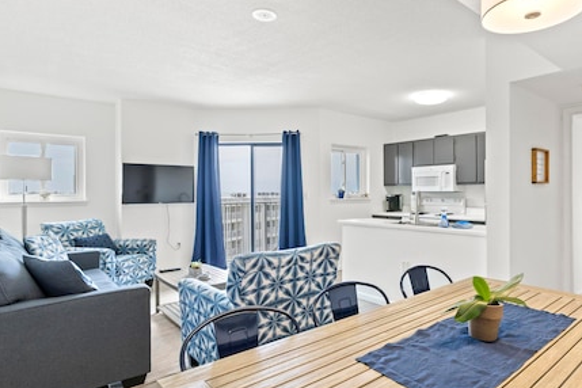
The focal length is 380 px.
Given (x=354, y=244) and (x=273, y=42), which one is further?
(x=354, y=244)

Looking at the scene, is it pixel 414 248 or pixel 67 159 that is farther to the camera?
pixel 67 159

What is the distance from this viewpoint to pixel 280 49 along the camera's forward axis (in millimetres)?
3401

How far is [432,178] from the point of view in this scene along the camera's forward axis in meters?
5.73

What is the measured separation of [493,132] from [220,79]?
2.91 metres

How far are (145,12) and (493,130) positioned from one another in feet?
8.99

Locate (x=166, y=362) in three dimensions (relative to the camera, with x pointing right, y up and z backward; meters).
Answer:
(-0.87, -1.21, -2.91)

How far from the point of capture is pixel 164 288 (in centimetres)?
528

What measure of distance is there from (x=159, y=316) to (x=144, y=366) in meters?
1.44

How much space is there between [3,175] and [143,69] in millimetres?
1686

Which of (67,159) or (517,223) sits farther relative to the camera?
(67,159)

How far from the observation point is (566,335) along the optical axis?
1290 mm

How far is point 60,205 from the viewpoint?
5.50m

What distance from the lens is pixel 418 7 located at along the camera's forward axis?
2478 millimetres

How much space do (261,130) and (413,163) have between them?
2.50 m

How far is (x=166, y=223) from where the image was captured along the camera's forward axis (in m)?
5.84

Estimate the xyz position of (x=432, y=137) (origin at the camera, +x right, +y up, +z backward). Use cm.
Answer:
(232, 92, -600)

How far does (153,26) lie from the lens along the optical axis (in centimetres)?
305

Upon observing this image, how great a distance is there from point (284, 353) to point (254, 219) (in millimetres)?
4888

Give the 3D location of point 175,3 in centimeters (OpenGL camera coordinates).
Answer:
(-73, 125, -265)

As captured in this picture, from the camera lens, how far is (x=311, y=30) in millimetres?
2957

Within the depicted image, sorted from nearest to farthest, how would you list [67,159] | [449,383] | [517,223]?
[449,383]
[517,223]
[67,159]

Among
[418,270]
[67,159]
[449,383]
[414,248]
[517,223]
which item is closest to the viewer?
[449,383]
